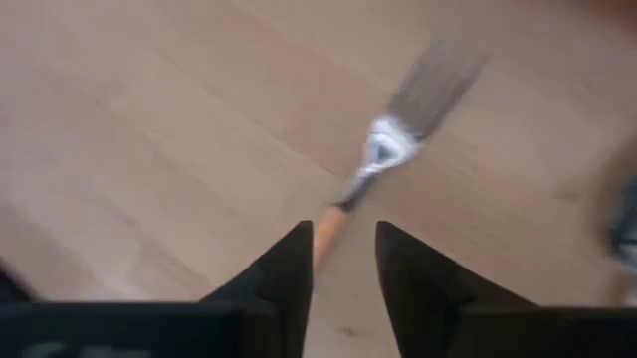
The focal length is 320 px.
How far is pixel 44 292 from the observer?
22.4 cm

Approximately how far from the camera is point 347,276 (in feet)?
0.538

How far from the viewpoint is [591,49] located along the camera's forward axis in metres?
0.131

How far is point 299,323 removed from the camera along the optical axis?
0.079 meters

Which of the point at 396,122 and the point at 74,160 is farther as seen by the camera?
the point at 74,160

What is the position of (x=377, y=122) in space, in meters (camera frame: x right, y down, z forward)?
(0.029, -0.027, 0.155)

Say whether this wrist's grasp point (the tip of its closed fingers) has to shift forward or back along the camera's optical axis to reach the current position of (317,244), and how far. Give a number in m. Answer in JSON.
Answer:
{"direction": "forward", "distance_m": 0.057}

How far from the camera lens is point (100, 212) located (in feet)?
0.675

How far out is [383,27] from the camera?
15.2cm

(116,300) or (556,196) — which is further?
(116,300)

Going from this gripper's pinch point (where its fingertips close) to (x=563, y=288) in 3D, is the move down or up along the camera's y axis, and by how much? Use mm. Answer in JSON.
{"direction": "down", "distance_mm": 29}

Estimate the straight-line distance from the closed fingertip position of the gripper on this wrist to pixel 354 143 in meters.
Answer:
0.062

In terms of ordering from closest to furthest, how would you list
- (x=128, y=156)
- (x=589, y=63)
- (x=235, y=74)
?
1. (x=589, y=63)
2. (x=235, y=74)
3. (x=128, y=156)

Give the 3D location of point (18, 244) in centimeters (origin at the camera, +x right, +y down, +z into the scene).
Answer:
(-21.2, 4.7, 22.7)

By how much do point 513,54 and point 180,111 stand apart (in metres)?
0.170

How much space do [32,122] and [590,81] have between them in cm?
31.7

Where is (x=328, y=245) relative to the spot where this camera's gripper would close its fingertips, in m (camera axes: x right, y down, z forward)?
(-0.005, 0.016, 0.056)

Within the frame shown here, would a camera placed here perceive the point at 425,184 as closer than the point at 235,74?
Yes

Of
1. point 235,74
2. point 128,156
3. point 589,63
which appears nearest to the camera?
point 589,63

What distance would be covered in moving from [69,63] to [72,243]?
11.8 centimetres

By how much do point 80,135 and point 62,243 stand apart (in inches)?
2.94

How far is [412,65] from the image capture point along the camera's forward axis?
0.150 metres

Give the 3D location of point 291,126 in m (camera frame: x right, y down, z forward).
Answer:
(-0.014, -0.027, 0.167)

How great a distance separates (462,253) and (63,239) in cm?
24.8

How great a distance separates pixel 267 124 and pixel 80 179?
0.447ft

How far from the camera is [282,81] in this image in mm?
167

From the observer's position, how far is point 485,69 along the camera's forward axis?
0.464ft
